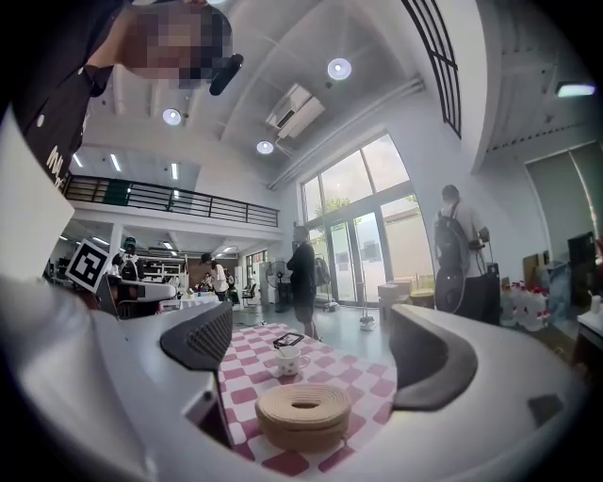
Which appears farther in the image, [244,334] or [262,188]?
[262,188]

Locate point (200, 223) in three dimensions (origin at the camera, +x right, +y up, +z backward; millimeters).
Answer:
(-3071, 438, -3572)

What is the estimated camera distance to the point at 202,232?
11.774 ft

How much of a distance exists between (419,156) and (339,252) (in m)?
3.03

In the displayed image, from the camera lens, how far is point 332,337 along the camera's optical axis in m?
2.05

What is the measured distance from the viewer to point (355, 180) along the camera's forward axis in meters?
3.66

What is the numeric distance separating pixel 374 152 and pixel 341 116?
1623 millimetres

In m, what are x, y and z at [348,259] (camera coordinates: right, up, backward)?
(1.128, -0.555, -3.684)

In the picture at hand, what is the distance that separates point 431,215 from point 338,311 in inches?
117.55

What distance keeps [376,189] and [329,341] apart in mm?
3392

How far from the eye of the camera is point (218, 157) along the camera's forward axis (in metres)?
4.51

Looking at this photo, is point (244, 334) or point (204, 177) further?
point (204, 177)

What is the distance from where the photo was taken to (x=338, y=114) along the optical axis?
140.75 inches

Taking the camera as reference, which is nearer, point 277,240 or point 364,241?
point 364,241

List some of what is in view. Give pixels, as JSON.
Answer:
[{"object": "person", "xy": [303, 274]}, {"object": "box", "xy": [303, 415]}]

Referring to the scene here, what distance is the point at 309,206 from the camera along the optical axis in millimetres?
5014

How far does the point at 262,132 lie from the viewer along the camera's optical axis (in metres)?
4.33

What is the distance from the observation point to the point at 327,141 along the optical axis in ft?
12.09
